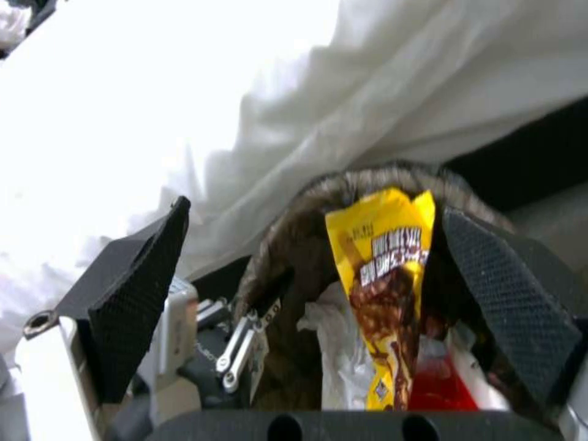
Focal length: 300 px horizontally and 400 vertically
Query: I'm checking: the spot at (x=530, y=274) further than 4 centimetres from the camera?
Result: Yes.
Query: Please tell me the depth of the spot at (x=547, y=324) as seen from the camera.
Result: 7.4 centimetres.
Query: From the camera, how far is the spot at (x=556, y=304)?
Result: 7.2 centimetres.
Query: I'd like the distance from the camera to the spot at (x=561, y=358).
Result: 7.1 centimetres.
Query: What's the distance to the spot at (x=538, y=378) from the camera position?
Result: 7.8 centimetres.
